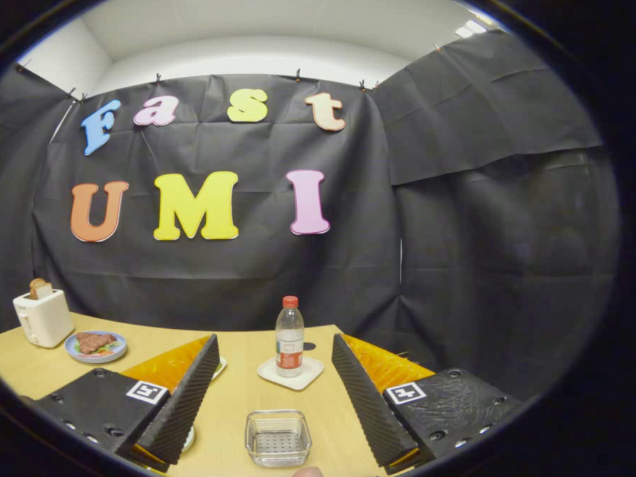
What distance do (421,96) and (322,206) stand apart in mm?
820

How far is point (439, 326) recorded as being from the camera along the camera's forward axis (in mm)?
805

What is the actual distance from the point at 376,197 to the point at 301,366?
86.5 cm

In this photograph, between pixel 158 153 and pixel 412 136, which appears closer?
pixel 158 153

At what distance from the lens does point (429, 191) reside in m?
0.908

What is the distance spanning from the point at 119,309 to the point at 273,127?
1154 millimetres

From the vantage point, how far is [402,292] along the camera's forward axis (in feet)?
3.352

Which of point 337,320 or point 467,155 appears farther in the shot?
point 337,320

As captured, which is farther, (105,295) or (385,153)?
(385,153)

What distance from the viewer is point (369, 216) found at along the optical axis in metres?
1.036

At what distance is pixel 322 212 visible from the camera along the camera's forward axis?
3.262 ft

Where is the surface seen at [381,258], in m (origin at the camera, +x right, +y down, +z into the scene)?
(0.295, 0.103, 1.034)

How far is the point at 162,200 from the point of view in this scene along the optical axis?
29.28 inches

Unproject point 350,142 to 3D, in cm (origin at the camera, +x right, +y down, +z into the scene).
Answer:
(17.5, -53.3, 103.0)

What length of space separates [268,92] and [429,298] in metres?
1.332

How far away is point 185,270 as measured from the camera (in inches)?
30.20

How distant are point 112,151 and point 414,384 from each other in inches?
46.50

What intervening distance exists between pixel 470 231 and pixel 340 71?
4.058ft

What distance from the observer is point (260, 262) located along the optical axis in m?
0.886

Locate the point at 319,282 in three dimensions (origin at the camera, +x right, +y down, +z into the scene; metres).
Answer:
(0.009, 0.216, 0.978)

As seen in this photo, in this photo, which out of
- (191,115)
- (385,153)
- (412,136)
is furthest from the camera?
(385,153)

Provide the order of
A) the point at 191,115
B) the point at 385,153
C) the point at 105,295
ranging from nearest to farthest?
the point at 105,295
the point at 191,115
the point at 385,153

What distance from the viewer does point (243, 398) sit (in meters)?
0.328
